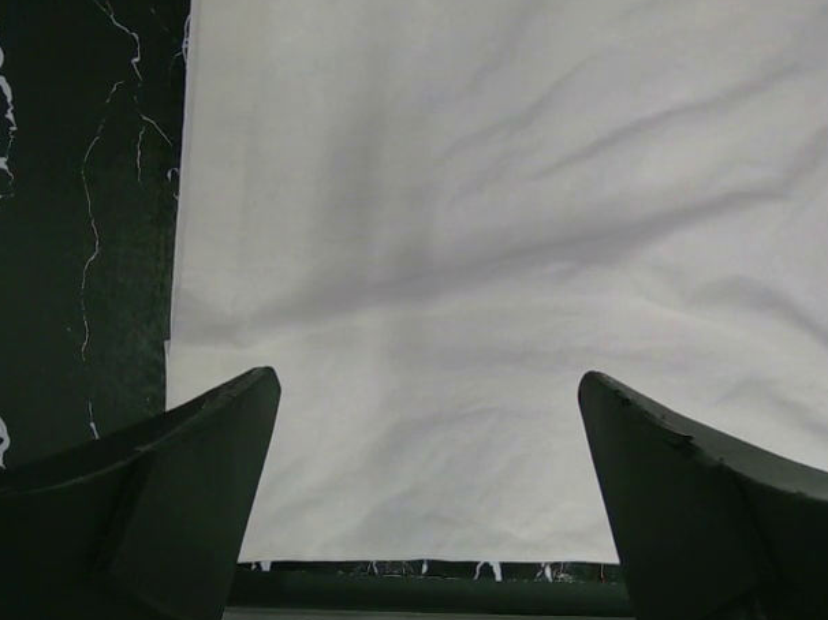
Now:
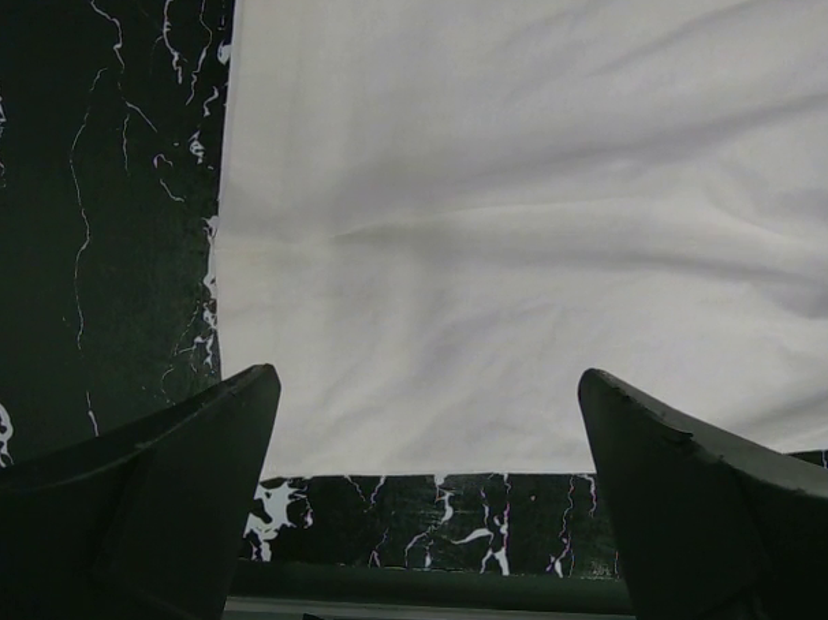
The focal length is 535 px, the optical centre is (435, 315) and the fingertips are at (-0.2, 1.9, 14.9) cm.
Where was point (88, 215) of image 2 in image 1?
[98, 226]
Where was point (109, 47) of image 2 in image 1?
[127, 60]
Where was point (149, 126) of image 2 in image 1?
[164, 139]
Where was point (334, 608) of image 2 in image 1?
[328, 616]
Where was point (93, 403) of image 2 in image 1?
[95, 414]
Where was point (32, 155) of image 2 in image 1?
[41, 165]
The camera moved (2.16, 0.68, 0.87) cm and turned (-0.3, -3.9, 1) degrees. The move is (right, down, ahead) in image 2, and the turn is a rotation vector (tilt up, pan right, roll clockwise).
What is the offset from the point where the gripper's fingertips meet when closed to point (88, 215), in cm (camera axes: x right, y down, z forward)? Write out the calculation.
Match in image 1: (98, 226)
Lens distortion: small
Without the rotation = (98, 226) rotated by (0.3, 3.9, -1) degrees = (145, 232)
Shift in x = 145 - 88 = 57 px
Pixels from centre = 145 - 435 = -290 px
Depth = (focal length * move right - pixels from centre * move ahead) / shift = (535 * 2.16 - (-290) * 0.87) / 57 = (1155.6 - (-252.3)) / 57 = 1407.9 / 57 = 24.7 cm
Right of the camera ≈ -16.3 cm
Down from the camera ≈ -4.7 cm
From the fingertips = (right, down, depth) - fingertips = (-16.3, -4.7, 24.7) - (-0.2, 1.9, 14.9) = (-16.1, -6.6, 9.8) cm
Between the fingers? no
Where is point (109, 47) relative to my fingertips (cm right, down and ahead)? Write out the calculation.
Match in image 1: (127, 60)
Lens distortion: small
Without the rotation = (127, 60) rotated by (0.3, 3.9, -1) degrees = (169, 71)
Shift in x = 169 - 109 = 60 px
Pixels from centre = 169 - 435 = -266 px
Depth = (focal length * move right - pixels from centre * move ahead) / shift = (535 * 2.16 - (-266) * 0.87) / 60 = (1155.6 - (-231.42)) / 60 = 1387.02 / 60 = 23.1 cm
Right of the camera ≈ -14.2 cm
Down from the camera ≈ -11.7 cm
From the fingertips = (right, down, depth) - fingertips = (-14.2, -11.7, 23.1) - (-0.2, 1.9, 14.9) = (-14.0, -13.6, 8.2) cm
Between the fingers? no
